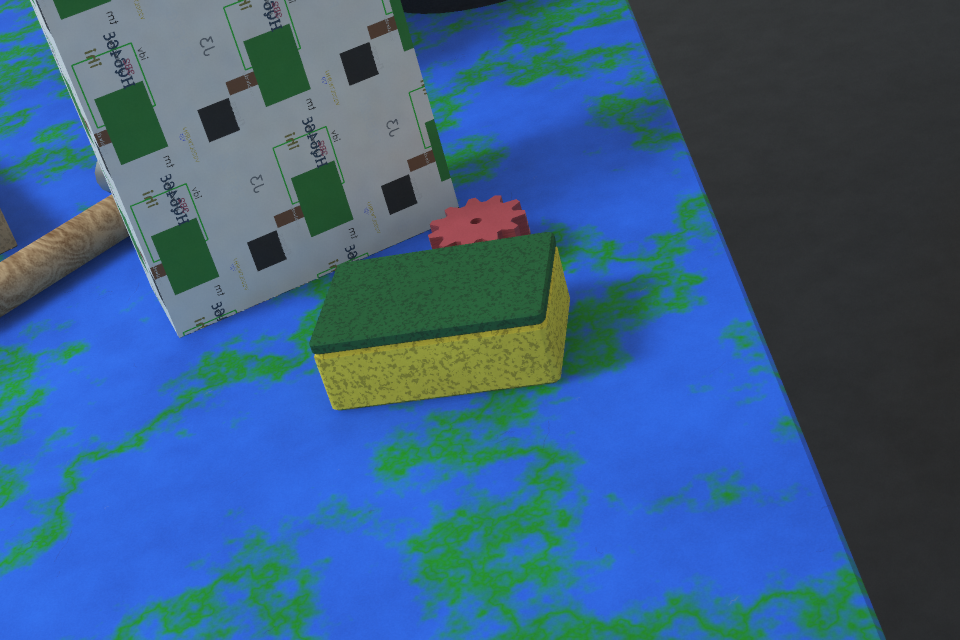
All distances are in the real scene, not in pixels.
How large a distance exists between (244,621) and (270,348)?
0.605ft

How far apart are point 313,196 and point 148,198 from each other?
0.263 ft

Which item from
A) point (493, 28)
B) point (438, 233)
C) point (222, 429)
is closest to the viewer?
point (222, 429)

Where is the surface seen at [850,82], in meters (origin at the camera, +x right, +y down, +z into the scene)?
(0.605, -0.388, 2.443)

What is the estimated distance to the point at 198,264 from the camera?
0.72 m

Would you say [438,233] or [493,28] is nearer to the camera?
[438,233]

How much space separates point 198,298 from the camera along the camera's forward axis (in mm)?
725

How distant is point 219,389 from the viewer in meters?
0.68

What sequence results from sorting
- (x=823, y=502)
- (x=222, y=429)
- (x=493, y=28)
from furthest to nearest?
1. (x=493, y=28)
2. (x=222, y=429)
3. (x=823, y=502)

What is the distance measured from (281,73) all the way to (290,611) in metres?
0.27

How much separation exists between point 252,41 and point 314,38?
1.16 inches

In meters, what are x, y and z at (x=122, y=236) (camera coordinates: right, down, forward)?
(-0.198, -0.046, 0.828)

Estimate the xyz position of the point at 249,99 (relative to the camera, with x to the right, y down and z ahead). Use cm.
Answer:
(-10.7, -10.2, 69.3)

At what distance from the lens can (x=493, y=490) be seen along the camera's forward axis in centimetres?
57.4

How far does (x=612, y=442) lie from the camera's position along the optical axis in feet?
1.91

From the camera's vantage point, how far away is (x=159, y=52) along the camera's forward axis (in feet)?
2.19

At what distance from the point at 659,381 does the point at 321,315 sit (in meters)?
0.15

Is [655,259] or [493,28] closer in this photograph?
[655,259]

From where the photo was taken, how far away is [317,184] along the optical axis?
28.56 inches

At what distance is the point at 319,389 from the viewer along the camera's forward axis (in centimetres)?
66.3

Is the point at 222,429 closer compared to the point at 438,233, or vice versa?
the point at 222,429

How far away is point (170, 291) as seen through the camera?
71.8cm
